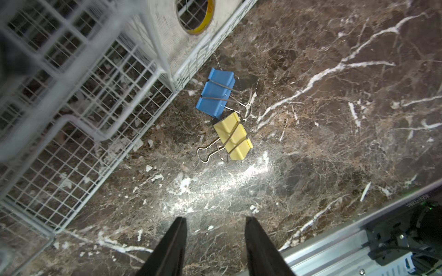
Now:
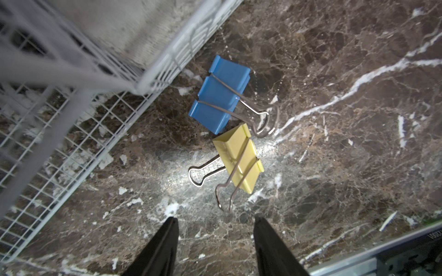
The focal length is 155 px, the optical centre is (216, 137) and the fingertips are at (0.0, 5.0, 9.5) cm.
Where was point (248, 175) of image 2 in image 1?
[239, 146]
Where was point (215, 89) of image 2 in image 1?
[213, 88]
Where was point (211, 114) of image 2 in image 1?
[211, 104]
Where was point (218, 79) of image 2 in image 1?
[214, 82]
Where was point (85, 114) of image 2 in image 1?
[127, 111]
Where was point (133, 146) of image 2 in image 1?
[157, 133]
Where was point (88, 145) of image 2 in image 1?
[127, 133]
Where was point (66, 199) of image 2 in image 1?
[108, 175]
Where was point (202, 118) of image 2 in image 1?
[205, 108]
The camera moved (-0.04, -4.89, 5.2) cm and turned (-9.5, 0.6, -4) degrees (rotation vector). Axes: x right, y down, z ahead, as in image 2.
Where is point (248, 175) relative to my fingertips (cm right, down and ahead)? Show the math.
Same point in image 1: (239, 146)
Lens distortion: small
Without the rotation = (239, 146) rotated by (9.5, -0.6, 4) degrees = (238, 122)
Shift in y = 122 - 175 = -53 px
Pixels from centre = 122 - 137 = -15 px
Depth = (focal length * move down - pixels from centre * move ahead) / shift = (155 * (-4.89) - (-15) * 5.2) / (-53) = (-757.95 - (-78)) / (-53) = -679.95 / (-53) = 12.8 cm
Right of the camera = (x - centre x) * depth / focal length = (248 - 216) * 12.8 / 155 = 2.6 cm
Down from the camera = (y - centre y) * depth / focal length = (175 - 137) * 12.8 / 155 = 3.1 cm
From the fingertips = (right, down, depth) - fingertips = (2.6, 3.1, 12.8) - (0.0, 5.0, 9.5) = (2.6, -1.9, 3.3) cm
Would the fingertips close on that exact spot? no
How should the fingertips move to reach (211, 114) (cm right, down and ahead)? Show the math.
Same point in image 1: (211, 104)
Lens distortion: small
Without the rotation = (211, 104) rotated by (9.5, -0.6, 4) degrees = (212, 76)
Shift in y = 76 - 114 = -38 px
Pixels from centre = 76 - 137 = -61 px
Depth = (focal length * move down - pixels from centre * move ahead) / shift = (155 * (-4.89) - (-61) * 5.2) / (-38) = (-757.95 - (-317.2)) / (-38) = -440.75 / (-38) = 11.6 cm
Right of the camera = (x - centre x) * depth / focal length = (211 - 216) * 11.6 / 155 = -0.4 cm
Down from the camera = (y - centre y) * depth / focal length = (114 - 137) * 11.6 / 155 = -1.7 cm
From the fingertips = (right, down, depth) - fingertips = (-0.4, -1.7, 11.6) - (0.0, 5.0, 9.5) = (-0.4, -6.7, 2.1) cm
Would the fingertips close on that exact spot? no
